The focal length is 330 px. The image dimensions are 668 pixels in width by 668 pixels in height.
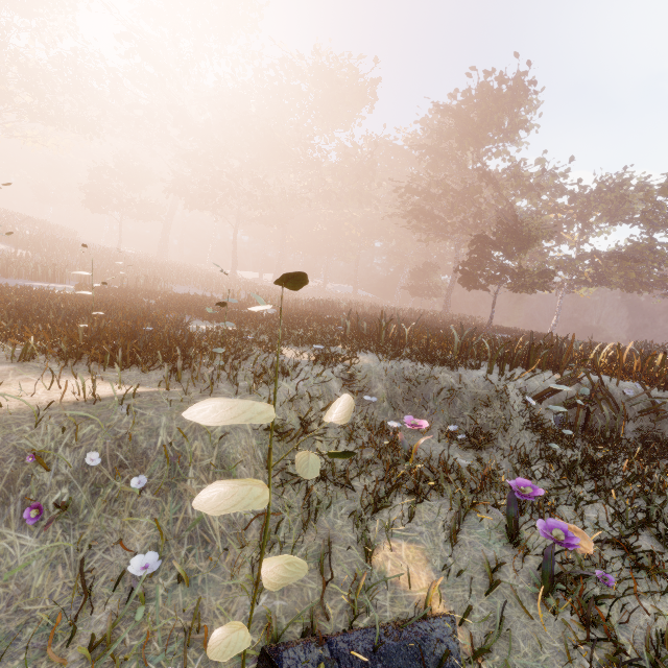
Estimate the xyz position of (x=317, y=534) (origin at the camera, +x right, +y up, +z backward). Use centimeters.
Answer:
(-17, -213, -354)

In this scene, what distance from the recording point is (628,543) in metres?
3.89

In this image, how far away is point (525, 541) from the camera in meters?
3.51

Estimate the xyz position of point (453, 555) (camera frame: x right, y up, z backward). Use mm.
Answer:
(1243, -2307, -3475)

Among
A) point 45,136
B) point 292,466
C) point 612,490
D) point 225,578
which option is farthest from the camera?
point 45,136

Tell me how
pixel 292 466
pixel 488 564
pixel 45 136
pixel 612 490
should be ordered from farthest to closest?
pixel 45 136 → pixel 612 490 → pixel 292 466 → pixel 488 564

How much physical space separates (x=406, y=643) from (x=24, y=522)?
3098 mm

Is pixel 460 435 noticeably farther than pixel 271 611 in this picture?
Yes

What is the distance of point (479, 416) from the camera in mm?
7129

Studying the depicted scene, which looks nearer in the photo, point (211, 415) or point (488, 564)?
point (211, 415)

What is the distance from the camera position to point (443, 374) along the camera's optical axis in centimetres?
764

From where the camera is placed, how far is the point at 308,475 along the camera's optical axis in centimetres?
167

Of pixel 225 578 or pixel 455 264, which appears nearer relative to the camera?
pixel 225 578

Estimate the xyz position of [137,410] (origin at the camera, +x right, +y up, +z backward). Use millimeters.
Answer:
(-2061, -803, -3498)

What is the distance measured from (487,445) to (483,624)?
138 inches

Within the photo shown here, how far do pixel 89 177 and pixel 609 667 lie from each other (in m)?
59.1

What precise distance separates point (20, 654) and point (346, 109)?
64.2 metres

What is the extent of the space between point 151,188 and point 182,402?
7075 cm

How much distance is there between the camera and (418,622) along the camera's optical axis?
2611 mm

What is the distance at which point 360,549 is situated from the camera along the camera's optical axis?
3.40 m

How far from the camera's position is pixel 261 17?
1753 inches

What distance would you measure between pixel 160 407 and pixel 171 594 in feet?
5.62

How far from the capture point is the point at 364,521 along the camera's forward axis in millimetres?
3664
